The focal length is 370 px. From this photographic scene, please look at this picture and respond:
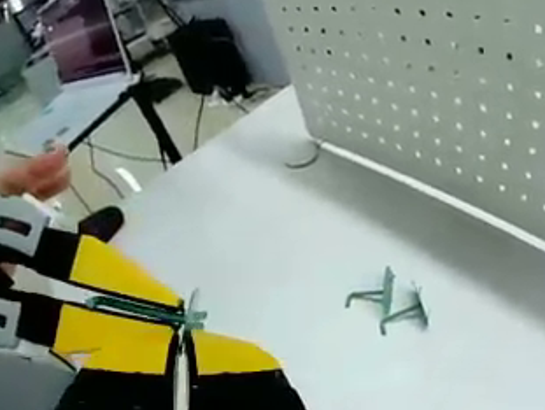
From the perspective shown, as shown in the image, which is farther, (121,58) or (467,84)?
(121,58)

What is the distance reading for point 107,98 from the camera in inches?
25.96

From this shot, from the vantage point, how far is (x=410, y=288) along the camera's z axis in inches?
12.84

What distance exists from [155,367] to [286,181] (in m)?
0.421

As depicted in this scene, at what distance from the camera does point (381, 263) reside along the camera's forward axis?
0.358m

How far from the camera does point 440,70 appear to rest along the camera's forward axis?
28.6 cm

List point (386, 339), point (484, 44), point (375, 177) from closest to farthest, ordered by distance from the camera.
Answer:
point (484, 44)
point (386, 339)
point (375, 177)

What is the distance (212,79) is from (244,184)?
2.312 m

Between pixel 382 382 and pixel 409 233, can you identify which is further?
pixel 409 233

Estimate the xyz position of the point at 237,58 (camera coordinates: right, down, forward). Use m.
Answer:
(-0.224, -1.043, 2.501)

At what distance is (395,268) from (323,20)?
25.9cm

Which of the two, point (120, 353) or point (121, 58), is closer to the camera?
point (120, 353)

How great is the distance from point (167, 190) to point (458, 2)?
1.555 ft

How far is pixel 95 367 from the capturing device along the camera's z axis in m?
0.077

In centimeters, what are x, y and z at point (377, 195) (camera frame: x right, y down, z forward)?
(12.5, -0.9, 42.5)

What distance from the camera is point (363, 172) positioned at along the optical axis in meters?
0.459

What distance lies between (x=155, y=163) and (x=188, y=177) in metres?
1.934

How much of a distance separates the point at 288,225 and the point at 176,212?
0.570 ft

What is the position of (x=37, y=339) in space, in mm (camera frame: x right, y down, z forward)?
(-92, 60, 124)

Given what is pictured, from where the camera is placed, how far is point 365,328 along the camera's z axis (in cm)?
31.3

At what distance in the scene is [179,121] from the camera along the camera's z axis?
2.701 meters

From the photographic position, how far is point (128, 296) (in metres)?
0.130

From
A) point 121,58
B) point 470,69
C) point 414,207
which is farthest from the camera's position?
point 121,58
